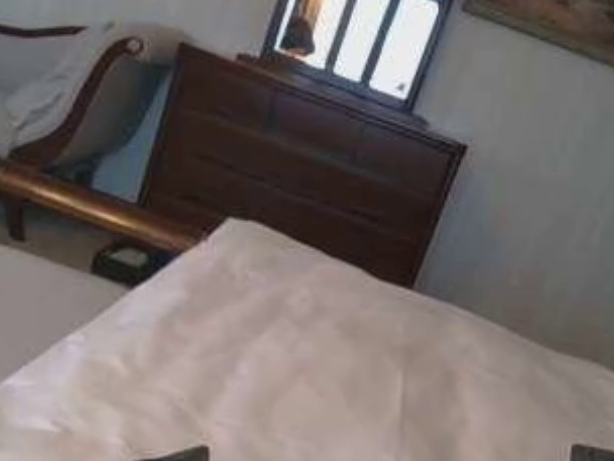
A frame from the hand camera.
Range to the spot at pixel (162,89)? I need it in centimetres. Approximately 332.9 cm.
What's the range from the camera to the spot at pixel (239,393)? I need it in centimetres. Estimated at 92.5 cm.
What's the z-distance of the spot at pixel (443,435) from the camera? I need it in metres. 0.991 m or so.
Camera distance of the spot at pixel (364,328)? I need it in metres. 1.272 m.
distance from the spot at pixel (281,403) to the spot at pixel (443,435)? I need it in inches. Roughly 8.6 in in a straight line.
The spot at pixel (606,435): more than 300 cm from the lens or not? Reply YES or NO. NO
